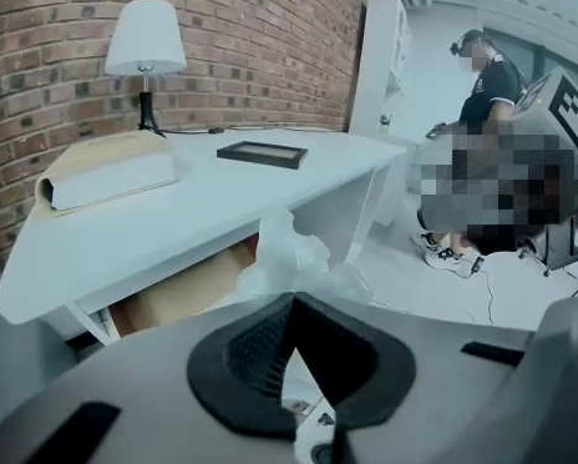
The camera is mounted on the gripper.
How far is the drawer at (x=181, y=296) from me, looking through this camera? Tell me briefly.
Estimated at 0.320 metres.
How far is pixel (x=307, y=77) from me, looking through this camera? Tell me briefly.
Estimated at 0.889 metres.
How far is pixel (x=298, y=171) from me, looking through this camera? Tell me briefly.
Estimated at 0.287 metres.
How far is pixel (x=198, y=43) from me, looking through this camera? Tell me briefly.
Estimated at 0.422 metres.
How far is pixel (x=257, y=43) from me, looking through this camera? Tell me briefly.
Estimated at 0.567 metres.
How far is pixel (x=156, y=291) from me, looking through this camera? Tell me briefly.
Estimated at 0.304 metres.
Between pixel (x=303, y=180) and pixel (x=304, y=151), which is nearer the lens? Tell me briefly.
Pixel (x=303, y=180), it seems.
